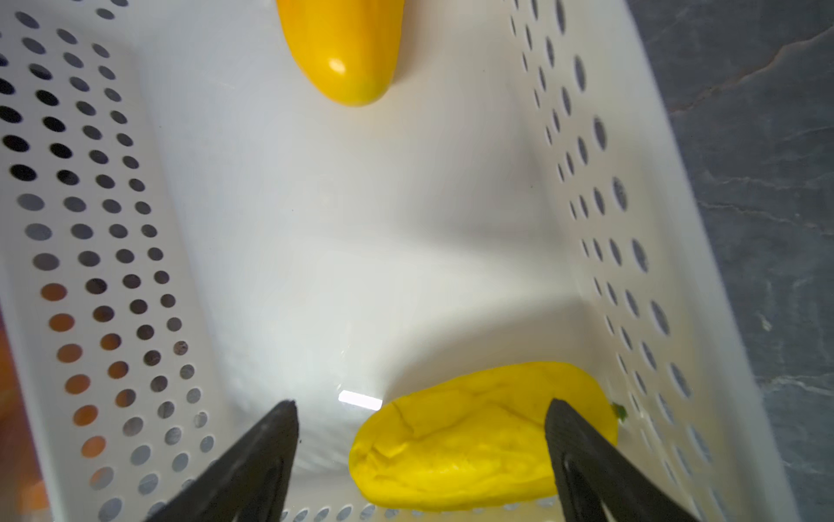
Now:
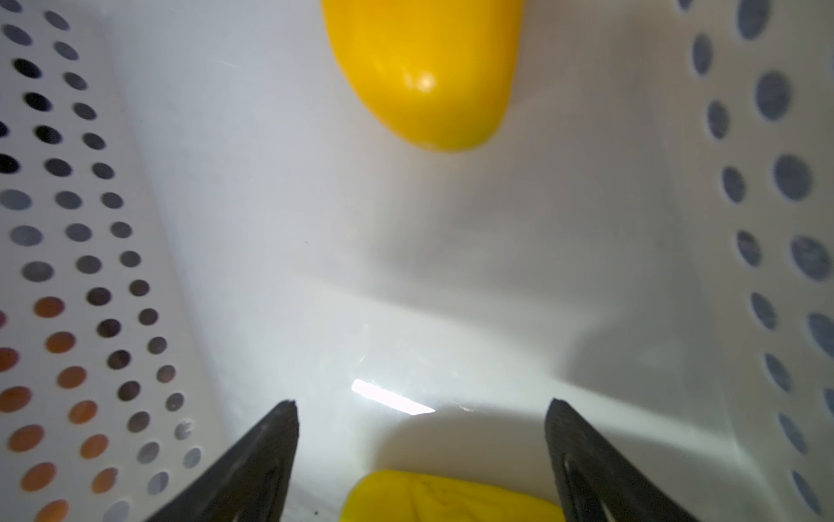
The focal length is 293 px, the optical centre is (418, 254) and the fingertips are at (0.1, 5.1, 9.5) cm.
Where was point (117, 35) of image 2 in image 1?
[148, 62]
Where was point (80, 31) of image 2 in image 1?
[117, 58]
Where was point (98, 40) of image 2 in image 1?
[132, 67]
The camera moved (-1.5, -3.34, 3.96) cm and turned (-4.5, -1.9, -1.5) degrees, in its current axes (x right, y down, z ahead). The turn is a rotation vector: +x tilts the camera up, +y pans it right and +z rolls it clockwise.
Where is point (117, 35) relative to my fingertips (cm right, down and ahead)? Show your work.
Match in image 1: (148, 62)
Lens distortion: small
With the camera's turn undone = (148, 62) rotated by (4.5, 1.9, 1.5) degrees = (156, 27)
Disparity in x = 156 - 117 = 39 px
Pixels from centre = 156 - 418 = -262 px
Depth = (focal length * move right - pixels from centre * move ahead) / disparity = (293 * (-1.5) - (-262) * 3.96) / 39 = (-439.5 - (-1037.52)) / 39 = 598.02 / 39 = 15.3 cm
Right of the camera: about -15.8 cm
Down from the camera: about -10.7 cm
Offset = (right, down, depth) - fingertips = (-15.8, -10.7, 15.3) - (0.1, 5.1, 9.5) = (-15.9, -15.8, 5.8) cm
Is that point where the fingertips would close? no
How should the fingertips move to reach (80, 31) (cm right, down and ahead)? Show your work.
Match in image 1: (117, 58)
Lens distortion: small
With the camera's turn undone = (117, 58) rotated by (4.5, 1.9, 1.5) degrees = (125, 22)
Disparity in x = 125 - 80 = 45 px
Pixels from centre = 125 - 418 = -293 px
Depth = (focal length * move right - pixels from centre * move ahead) / disparity = (293 * (-1.5) - (-293) * 3.96) / 45 = (-439.5 - (-1160.28)) / 45 = 720.78 / 45 = 16.0 cm
Right of the camera: about -18.6 cm
Down from the camera: about -11.4 cm
Offset = (right, down, depth) - fingertips = (-18.6, -11.4, 16.0) - (0.1, 5.1, 9.5) = (-18.7, -16.5, 6.5) cm
Is that point where the fingertips would close? no
